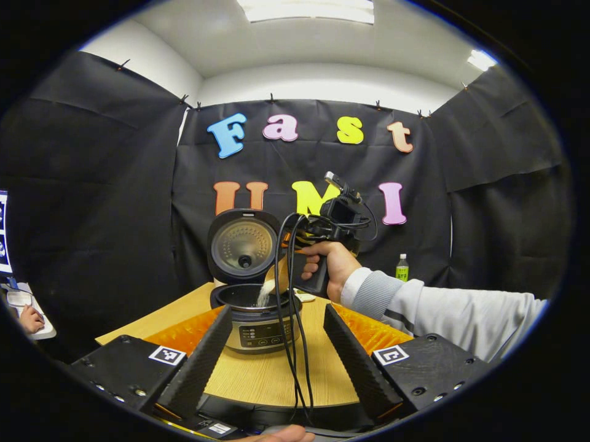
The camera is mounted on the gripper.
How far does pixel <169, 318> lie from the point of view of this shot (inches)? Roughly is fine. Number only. 17
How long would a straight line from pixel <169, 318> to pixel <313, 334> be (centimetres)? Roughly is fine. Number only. 43
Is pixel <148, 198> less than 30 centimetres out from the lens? No.
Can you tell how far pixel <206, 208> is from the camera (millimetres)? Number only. 994
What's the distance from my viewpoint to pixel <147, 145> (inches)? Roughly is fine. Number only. 30
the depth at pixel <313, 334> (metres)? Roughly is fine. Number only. 0.44
